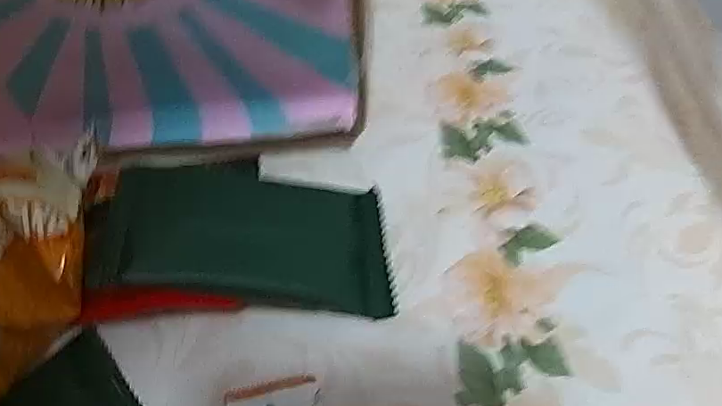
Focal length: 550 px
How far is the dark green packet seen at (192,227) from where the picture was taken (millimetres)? Roughly 170 millimetres
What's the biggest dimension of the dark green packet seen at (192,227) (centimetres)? Roughly 9 centimetres
